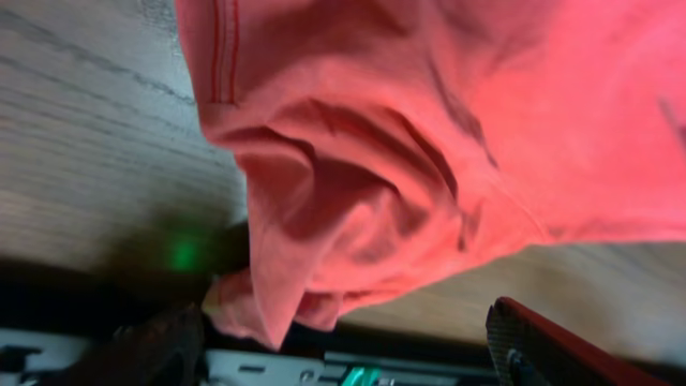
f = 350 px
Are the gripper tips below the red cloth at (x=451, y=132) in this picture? yes
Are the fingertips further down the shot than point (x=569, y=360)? no
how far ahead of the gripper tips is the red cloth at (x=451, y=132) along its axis 8.9 centimeters
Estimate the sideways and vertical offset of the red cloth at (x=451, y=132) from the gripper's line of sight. right by 5.0 centimeters, then up by 2.6 centimeters
